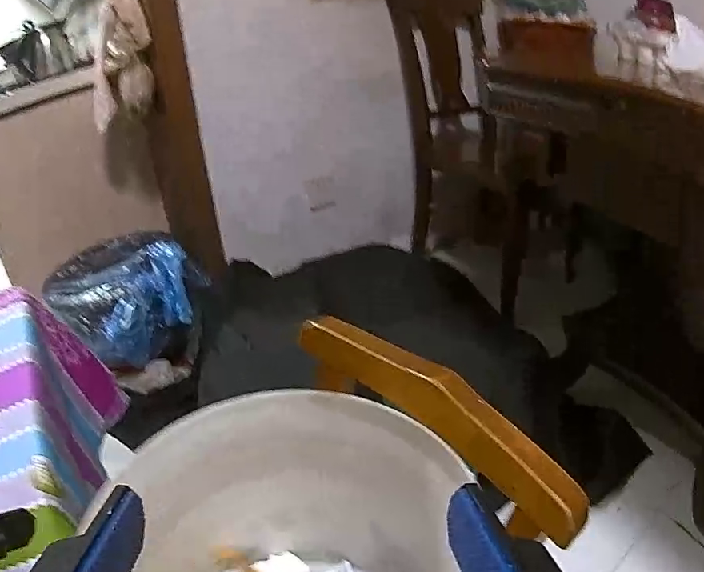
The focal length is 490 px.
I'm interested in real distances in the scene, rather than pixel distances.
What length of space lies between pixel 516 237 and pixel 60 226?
1264 millimetres

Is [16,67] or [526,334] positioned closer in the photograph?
[526,334]

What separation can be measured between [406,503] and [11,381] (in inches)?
15.77

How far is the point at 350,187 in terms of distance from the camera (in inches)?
57.44

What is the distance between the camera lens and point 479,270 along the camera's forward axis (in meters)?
1.600

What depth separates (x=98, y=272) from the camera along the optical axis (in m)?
1.095

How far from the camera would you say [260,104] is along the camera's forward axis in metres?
1.180

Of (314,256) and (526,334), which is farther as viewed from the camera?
(314,256)

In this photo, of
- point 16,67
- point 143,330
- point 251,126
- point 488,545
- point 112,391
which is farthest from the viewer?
point 16,67

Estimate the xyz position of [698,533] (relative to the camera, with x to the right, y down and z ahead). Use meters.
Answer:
(0.719, 0.448, 0.711)

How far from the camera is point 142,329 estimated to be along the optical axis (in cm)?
103.0

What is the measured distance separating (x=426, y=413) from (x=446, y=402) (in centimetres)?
1.8

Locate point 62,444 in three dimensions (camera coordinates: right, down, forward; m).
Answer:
(-0.290, 0.152, 0.414)

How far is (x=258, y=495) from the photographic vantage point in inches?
13.77

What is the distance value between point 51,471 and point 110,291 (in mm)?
763

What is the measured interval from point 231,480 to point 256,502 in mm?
34

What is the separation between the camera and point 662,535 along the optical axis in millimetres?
729

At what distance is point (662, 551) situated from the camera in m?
0.699

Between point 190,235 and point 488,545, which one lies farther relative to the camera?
point 190,235

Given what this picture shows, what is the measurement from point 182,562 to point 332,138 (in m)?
1.208

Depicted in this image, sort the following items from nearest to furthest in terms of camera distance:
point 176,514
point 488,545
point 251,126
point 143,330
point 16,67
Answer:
point 488,545 < point 176,514 < point 143,330 < point 251,126 < point 16,67

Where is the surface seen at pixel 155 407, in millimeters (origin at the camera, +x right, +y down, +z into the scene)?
(-460, 278, 1064)

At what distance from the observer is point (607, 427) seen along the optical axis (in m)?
0.944
